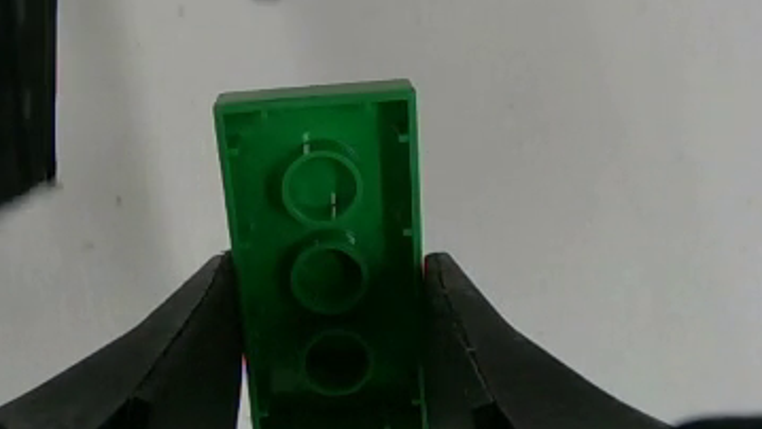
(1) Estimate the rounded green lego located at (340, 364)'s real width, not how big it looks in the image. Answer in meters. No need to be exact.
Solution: 0.01
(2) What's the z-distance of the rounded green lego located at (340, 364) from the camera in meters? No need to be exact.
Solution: 0.14
